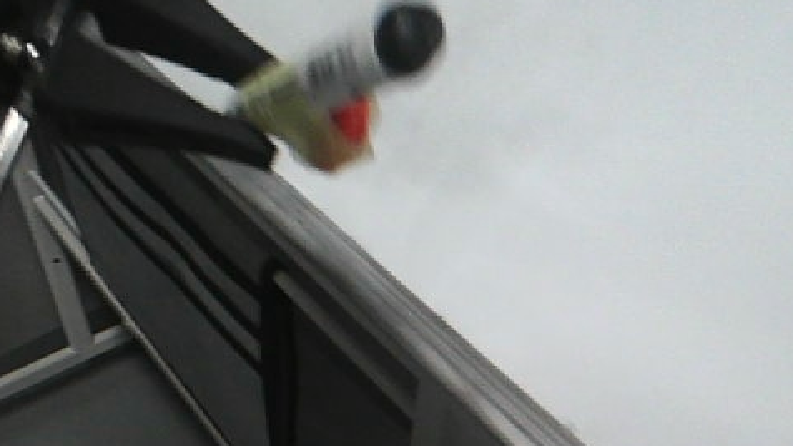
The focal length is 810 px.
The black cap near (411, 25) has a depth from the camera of 19 centimetres.
